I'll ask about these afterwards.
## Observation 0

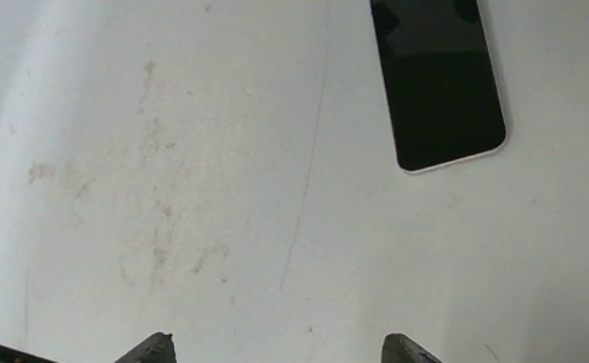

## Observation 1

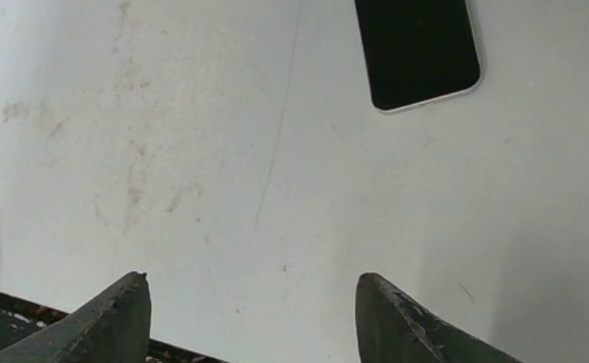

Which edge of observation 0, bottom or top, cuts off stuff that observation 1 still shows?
Bottom
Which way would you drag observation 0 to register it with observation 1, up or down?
Up
